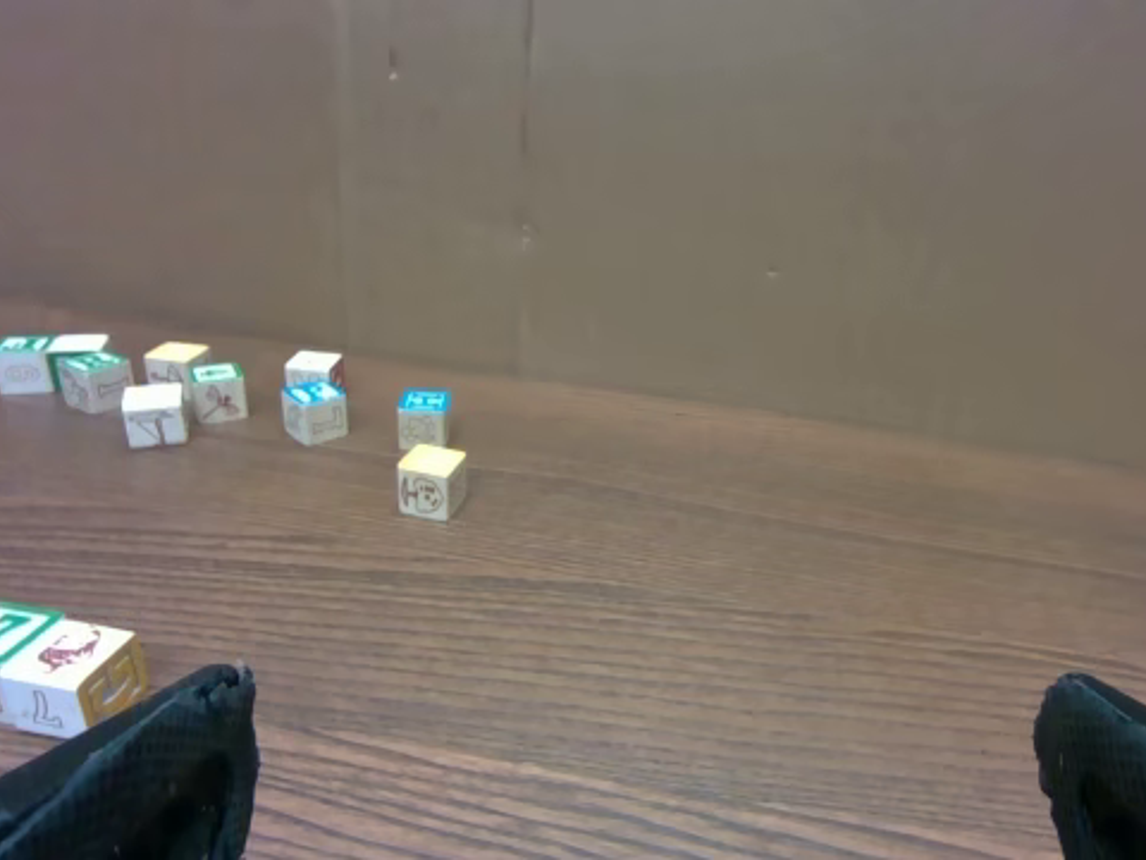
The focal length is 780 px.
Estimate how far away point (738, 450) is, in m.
0.567
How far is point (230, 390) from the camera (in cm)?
51.2
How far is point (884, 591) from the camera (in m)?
0.431
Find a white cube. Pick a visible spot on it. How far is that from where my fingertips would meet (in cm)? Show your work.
Where the fingertips would meet: pixel (665, 710), depth ≈ 9.5 cm
White cube: pixel (153, 402), depth ≈ 47.2 cm
Ahead = object depth - fingertip depth = 47.2 - 9.5 = 37.7 cm
Right of the fingertips ≈ -31.5 cm
Down from the fingertips ≈ -4.9 cm
Total distance = √(ahead² + right² + down²) = √(37.7² + (-31.5)² + (-4.9)²) = 49.4 cm
